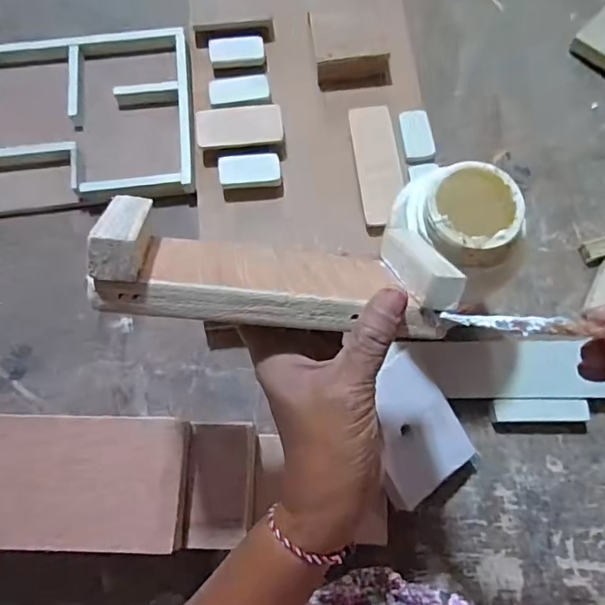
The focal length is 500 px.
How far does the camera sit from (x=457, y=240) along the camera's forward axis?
31.3cm

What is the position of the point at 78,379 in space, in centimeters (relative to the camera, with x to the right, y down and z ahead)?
(-20.7, 7.1, 46.5)

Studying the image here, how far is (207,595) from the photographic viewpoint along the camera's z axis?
0.251 meters

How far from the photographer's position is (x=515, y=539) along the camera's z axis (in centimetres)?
42.1

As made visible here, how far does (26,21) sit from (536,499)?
74.9cm

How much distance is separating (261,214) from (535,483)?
35.0 centimetres

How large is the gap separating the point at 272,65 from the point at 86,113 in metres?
0.205

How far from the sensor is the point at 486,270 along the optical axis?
1.066 ft

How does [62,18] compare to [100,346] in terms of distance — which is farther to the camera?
[62,18]

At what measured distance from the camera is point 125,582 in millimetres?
413

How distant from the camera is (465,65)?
0.573 meters

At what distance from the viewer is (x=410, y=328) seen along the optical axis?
0.771ft

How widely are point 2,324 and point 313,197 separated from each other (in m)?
0.325

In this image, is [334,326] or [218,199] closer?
[334,326]

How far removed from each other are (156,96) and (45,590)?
47.7 cm

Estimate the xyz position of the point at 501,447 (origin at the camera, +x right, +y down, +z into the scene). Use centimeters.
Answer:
(17.6, 12.8, 44.4)

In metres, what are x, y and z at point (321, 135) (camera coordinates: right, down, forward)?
(0.020, -0.172, 0.518)

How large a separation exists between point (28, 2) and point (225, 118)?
0.320 m

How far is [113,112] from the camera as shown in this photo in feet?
1.778

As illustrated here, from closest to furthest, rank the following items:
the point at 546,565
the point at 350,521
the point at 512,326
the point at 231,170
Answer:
the point at 512,326 → the point at 350,521 → the point at 546,565 → the point at 231,170

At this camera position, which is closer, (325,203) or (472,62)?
(325,203)

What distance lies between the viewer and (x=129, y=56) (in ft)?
1.806

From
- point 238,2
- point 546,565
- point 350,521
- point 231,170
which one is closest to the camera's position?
point 350,521
